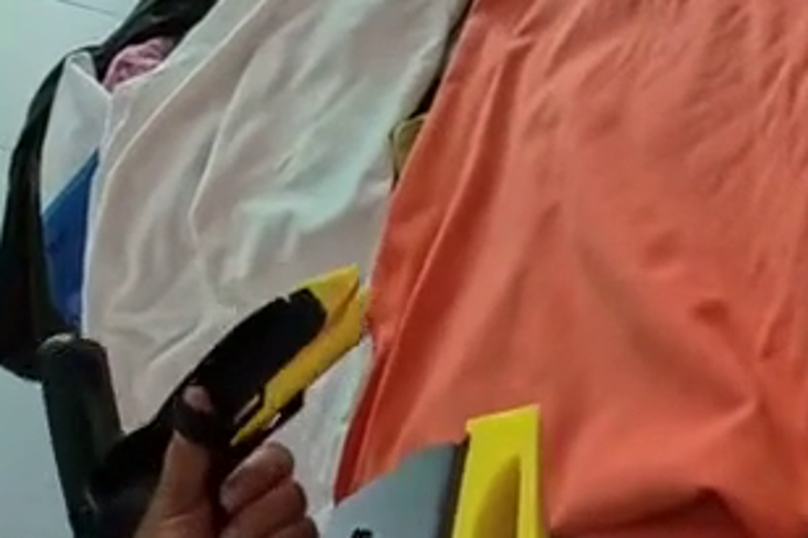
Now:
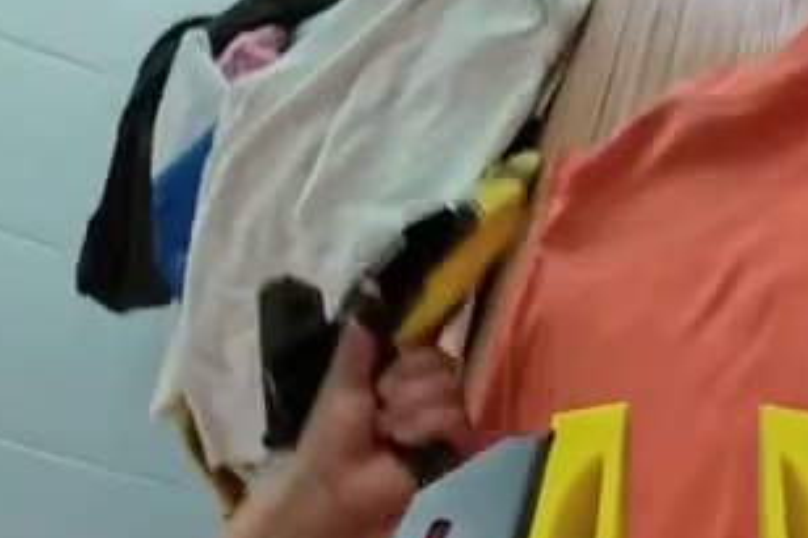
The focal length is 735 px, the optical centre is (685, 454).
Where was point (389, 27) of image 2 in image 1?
[278, 4]
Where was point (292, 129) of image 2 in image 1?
[181, 128]
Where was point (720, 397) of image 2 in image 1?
[712, 258]
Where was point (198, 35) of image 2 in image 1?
[81, 60]
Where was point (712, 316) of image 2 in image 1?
[684, 171]
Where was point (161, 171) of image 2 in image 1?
[51, 205]
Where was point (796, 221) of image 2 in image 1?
[776, 34]
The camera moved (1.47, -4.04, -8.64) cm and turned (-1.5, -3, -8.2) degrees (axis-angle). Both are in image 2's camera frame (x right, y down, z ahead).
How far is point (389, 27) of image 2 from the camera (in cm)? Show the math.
Match in image 1: (278, 4)
Lens distortion: too large to triangulate
Estimated depth ≈ 61.9 cm
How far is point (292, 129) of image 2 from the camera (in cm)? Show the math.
Match in image 1: (181, 128)
Lens distortion: too large to triangulate
Estimated depth ≈ 62.1 cm
